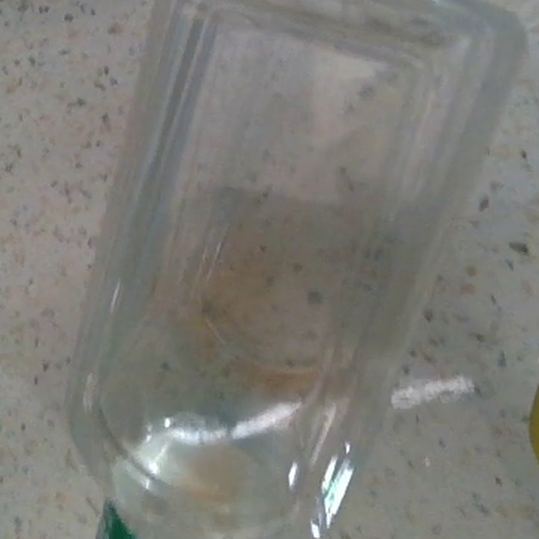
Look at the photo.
Query: What direction, left or right, puts the gripper in line with the bottle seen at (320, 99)?
Result: right
Query: How far does the TCP still need to travel forward to reach the level of the bottle (millimeters)?
Result: 69 millimetres
Query: The bottle relative to the end effector axis, up/down, as seen from the wrist camera (millimeters)?
Result: up 29 millimetres
